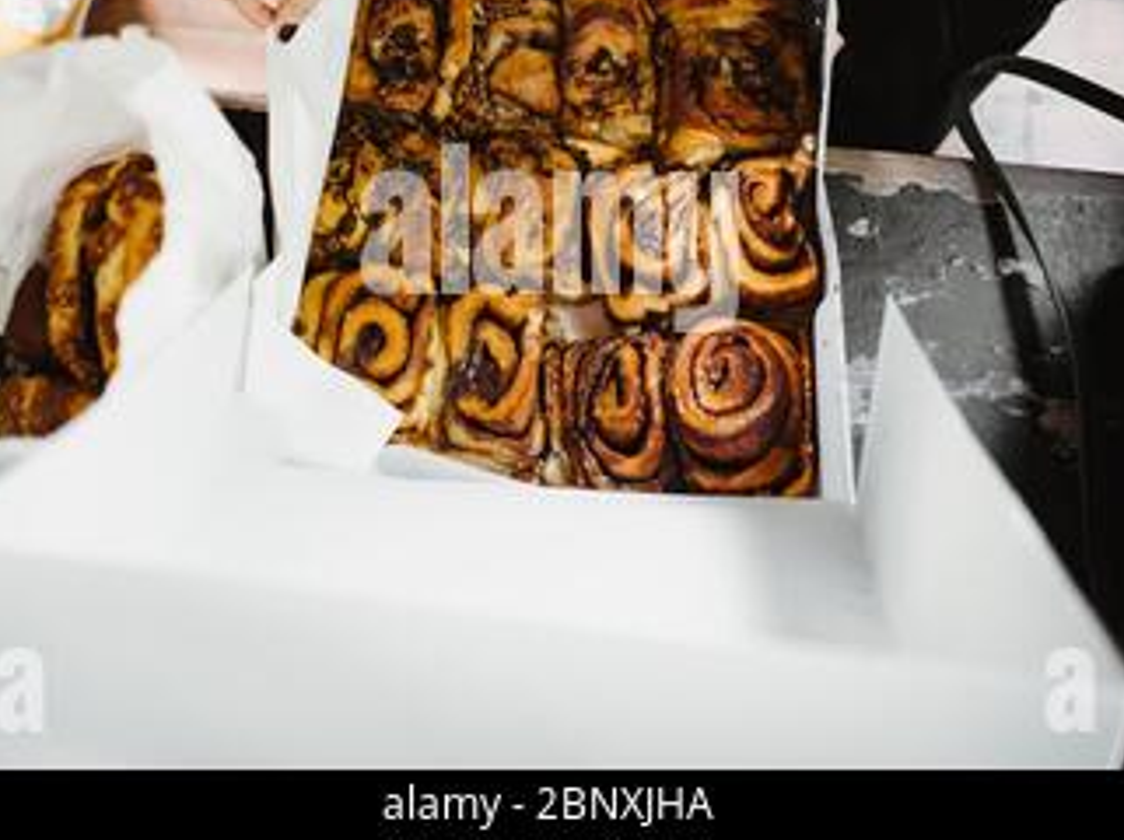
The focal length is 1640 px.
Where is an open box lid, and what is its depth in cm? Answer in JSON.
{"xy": [502, 603], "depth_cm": 55.5}
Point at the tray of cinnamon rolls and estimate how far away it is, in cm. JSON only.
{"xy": [586, 211], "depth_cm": 84.1}
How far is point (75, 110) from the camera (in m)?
0.708
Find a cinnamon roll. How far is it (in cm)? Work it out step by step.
Pixel: (495, 379)
Edge pixels: (491, 292), (502, 470)
Size in the image = √((502 − 491)² + (470 − 292)²) = 178 px
Physical size ≈ 8.8 cm
Distance from the camera = focal length × physical size ÷ size in the image = 1640 × 8.8 ÷ 178 = 81.1 cm
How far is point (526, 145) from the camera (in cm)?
86.4
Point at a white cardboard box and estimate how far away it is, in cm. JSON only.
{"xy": [323, 99], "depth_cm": 79.1}
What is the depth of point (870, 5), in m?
1.060
